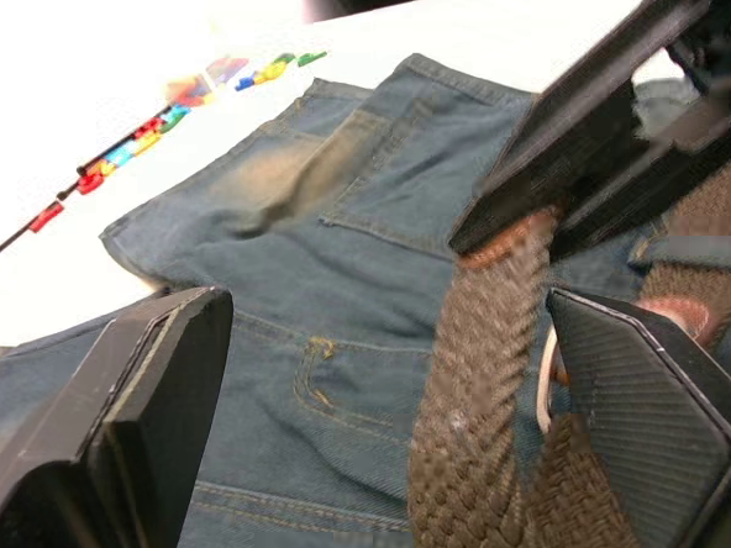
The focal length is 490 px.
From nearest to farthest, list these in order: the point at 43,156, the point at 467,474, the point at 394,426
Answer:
the point at 467,474
the point at 394,426
the point at 43,156

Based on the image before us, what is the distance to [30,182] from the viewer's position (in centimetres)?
54.2

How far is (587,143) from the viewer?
108mm

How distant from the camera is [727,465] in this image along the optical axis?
2.24 inches

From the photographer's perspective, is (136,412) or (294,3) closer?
(136,412)

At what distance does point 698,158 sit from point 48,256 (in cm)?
51.6

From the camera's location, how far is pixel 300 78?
56.2 cm

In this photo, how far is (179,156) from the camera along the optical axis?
20.67 inches

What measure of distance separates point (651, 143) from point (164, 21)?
69.0 centimetres

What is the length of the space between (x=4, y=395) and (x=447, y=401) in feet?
1.084

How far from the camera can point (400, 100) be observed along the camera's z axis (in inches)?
15.04

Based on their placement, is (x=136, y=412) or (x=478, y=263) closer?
(x=136, y=412)

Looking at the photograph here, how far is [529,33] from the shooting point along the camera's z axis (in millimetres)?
428

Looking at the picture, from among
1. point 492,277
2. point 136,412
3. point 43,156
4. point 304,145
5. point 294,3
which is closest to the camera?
point 136,412

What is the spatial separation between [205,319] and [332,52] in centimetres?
58.2

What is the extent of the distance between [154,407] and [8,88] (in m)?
0.610

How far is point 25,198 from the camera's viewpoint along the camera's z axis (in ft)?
1.776

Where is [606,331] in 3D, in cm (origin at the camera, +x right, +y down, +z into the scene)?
(4.1, 1.0, 8.1)

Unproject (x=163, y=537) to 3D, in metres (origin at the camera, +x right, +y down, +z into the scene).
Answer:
(-0.028, 0.037, 0.068)

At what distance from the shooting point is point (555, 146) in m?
0.108

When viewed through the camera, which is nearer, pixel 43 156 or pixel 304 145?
pixel 304 145

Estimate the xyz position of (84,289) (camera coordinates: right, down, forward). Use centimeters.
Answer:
(-22.1, 1.2, 38.4)

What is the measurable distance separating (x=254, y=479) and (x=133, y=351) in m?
0.159
